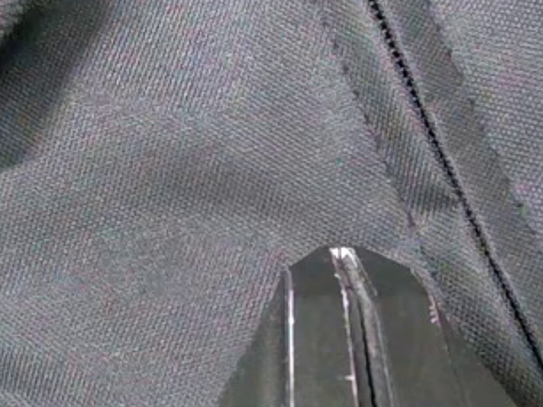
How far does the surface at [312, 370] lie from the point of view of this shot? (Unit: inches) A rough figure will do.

3 in

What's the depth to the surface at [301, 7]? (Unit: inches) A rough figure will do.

4 in

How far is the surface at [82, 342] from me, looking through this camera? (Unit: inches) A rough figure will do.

4 in

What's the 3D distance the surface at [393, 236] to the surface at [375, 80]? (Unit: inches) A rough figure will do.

1 in

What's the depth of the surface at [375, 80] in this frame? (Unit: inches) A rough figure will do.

4 in

